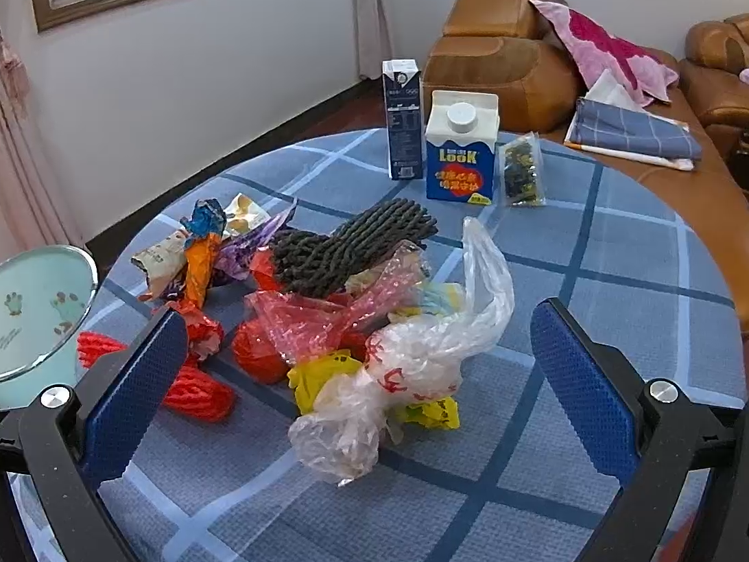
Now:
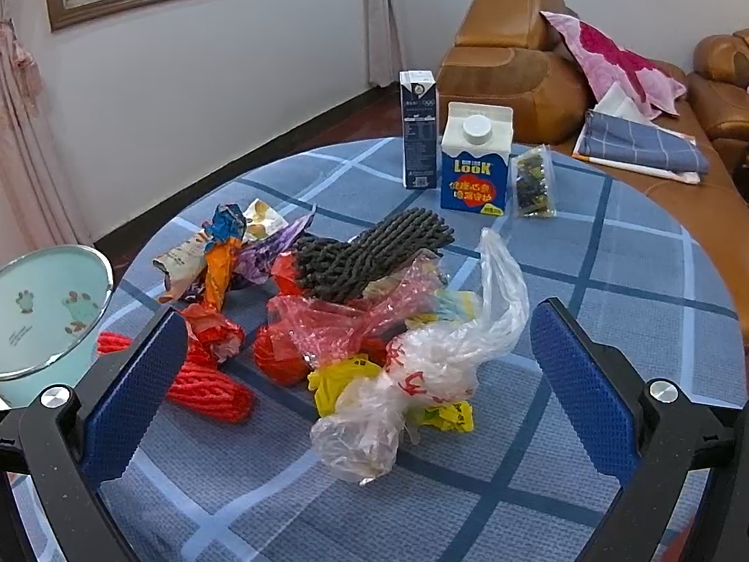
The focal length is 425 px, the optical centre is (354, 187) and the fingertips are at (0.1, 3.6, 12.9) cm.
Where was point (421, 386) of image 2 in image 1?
[401, 383]
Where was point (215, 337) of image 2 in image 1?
[194, 335]
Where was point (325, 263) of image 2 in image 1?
[302, 257]
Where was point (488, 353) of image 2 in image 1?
[470, 347]
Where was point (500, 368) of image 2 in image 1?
[487, 362]
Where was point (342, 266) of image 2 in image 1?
[320, 260]
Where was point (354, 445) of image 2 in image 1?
[332, 445]
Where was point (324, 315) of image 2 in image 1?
[301, 310]
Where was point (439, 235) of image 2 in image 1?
[421, 225]
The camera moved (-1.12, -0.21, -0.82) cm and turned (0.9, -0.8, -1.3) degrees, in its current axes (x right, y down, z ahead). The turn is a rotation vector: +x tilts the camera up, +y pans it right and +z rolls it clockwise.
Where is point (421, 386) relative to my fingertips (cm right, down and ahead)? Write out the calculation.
Match in image 1: (401, 383)
Lens distortion: too large to triangulate
Depth ≈ 20.3 cm
Right of the camera ≈ 3.5 cm
Down from the camera ≈ 10.4 cm
From the fingertips = (right, down, depth) - fingertips = (3.5, 10.4, 20.3) - (0.1, 3.6, 12.9) = (3.4, 6.8, 7.4) cm
Between the fingers? no
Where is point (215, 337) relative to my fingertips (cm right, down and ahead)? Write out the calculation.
Match in image 1: (194, 335)
Lens distortion: too large to triangulate
Depth ≈ 27.2 cm
Right of the camera ≈ -9.7 cm
Down from the camera ≈ 10.5 cm
From the fingertips = (right, down, depth) - fingertips = (-9.7, 10.5, 27.2) - (0.1, 3.6, 12.9) = (-9.8, 6.9, 14.3) cm
Between the fingers? no
